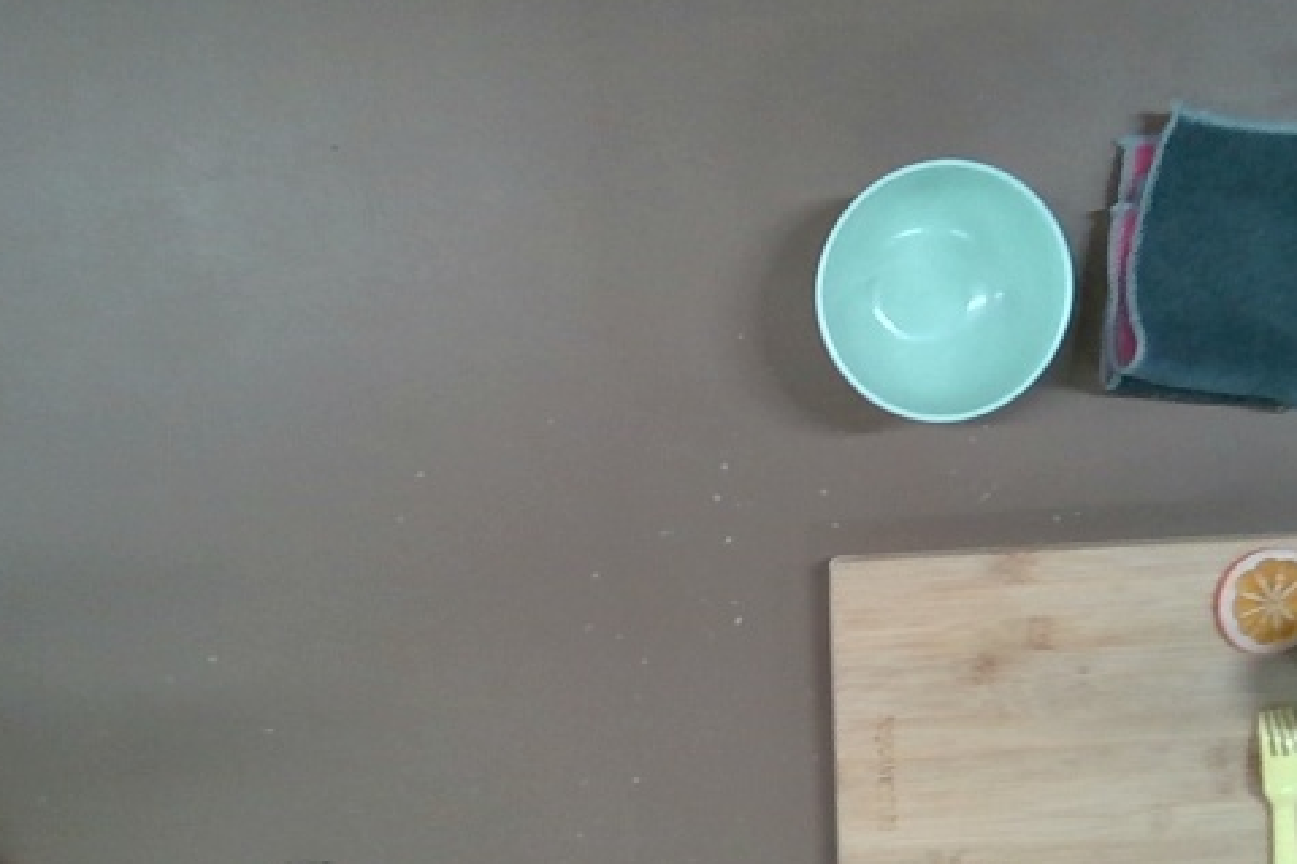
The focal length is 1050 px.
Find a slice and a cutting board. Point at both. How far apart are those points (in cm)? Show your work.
Slice: at (1273, 591), depth ≈ 55.0 cm
Cutting board: at (1046, 708), depth ≈ 56.3 cm
Difference in the image plane ≈ 13.3 cm
Depth difference = 56.3 - 55.0 = 1.3 cm
Straight-line distance = sqrt(difference in the image plane^2 + depth difference^2) = sqrt(13.3^2 + 1.3^2) = 13.4 cm
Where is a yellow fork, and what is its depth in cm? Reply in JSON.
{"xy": [1287, 770], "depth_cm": 56.1}
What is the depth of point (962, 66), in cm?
51.8
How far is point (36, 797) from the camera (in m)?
0.586
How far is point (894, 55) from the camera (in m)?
0.517
